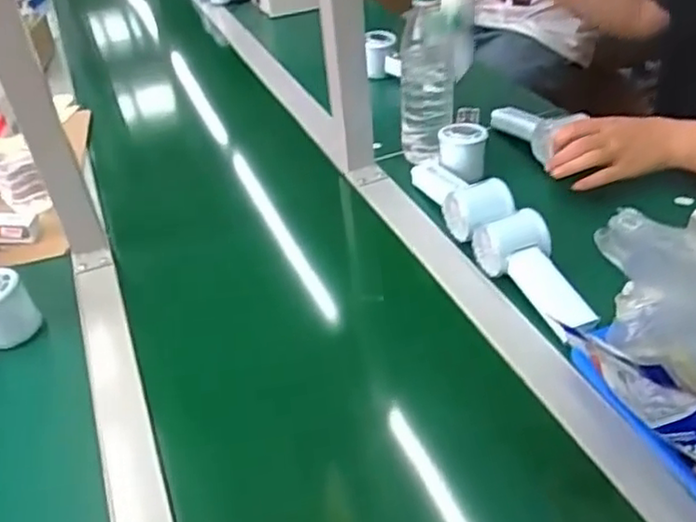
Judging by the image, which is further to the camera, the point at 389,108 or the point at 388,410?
the point at 388,410

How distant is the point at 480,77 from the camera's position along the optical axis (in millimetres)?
1539

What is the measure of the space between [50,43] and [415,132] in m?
0.796

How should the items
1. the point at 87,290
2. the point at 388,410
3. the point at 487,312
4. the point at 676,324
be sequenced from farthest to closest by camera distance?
the point at 388,410, the point at 87,290, the point at 487,312, the point at 676,324

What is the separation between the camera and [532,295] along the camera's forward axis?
0.638 metres

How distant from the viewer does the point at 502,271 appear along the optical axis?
651mm

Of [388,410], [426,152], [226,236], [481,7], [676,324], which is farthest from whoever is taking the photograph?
[226,236]

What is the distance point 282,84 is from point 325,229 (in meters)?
0.419

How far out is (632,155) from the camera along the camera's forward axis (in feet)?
2.421

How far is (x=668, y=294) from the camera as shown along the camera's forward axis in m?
0.452

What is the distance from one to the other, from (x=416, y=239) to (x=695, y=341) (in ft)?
1.099

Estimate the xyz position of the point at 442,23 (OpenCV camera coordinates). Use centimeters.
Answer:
(12.4, -31.1, 87.2)

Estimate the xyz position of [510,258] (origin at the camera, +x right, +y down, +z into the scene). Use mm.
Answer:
(157, -2, 641)

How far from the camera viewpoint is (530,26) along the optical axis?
151.1cm

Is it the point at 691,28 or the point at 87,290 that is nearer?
the point at 87,290

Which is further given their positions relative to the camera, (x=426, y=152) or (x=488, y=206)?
(x=426, y=152)

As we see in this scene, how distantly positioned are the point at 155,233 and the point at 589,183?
5.433ft

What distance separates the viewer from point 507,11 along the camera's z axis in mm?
1485

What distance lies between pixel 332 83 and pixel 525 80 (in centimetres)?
62.3

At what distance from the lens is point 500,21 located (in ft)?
4.888

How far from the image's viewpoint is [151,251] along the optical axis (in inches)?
85.06

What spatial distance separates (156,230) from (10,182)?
1.361 m

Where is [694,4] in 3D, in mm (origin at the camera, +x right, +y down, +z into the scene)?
(471, -350, 905)
